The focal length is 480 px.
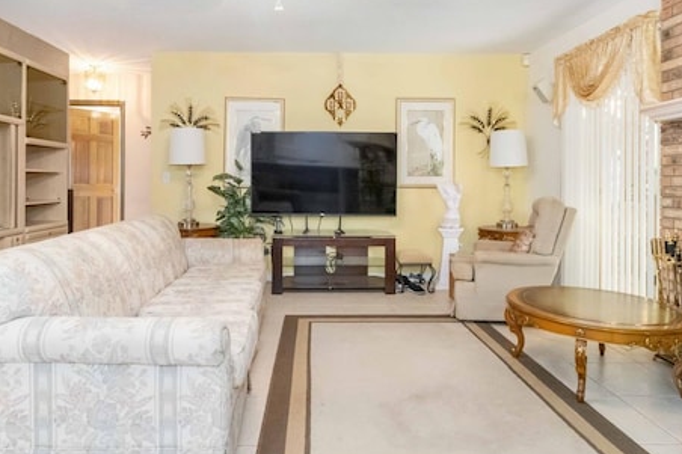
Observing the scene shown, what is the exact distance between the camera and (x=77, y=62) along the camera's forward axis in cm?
525

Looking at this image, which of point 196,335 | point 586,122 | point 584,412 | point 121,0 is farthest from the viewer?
point 586,122

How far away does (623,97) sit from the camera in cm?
369

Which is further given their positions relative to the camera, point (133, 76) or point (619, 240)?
point (133, 76)

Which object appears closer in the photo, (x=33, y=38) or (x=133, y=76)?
(x=33, y=38)

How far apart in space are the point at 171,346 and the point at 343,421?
105cm

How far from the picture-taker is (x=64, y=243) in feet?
6.99

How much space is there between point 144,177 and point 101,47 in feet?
6.05

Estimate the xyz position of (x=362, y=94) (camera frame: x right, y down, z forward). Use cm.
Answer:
(23, -145, 512)

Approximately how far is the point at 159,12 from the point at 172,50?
48.0 inches

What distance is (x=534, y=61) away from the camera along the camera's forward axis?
5.06m

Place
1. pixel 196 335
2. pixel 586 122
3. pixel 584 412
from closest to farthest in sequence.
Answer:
pixel 196 335 → pixel 584 412 → pixel 586 122

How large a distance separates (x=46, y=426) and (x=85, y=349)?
0.32m

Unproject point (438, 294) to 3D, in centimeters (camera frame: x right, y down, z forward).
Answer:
(94, 65, 484)

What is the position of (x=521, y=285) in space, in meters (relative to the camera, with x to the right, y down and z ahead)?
(1.39, 0.45, 3.87)

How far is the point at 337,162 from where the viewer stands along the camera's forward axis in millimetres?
4904

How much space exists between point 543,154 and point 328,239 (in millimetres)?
2337

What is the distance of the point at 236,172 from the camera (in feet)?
16.7

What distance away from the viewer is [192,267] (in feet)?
11.7

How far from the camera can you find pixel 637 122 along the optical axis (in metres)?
3.55

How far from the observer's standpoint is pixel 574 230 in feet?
14.5

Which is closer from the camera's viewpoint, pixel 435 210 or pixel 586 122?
pixel 586 122

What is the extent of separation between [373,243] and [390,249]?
184 millimetres
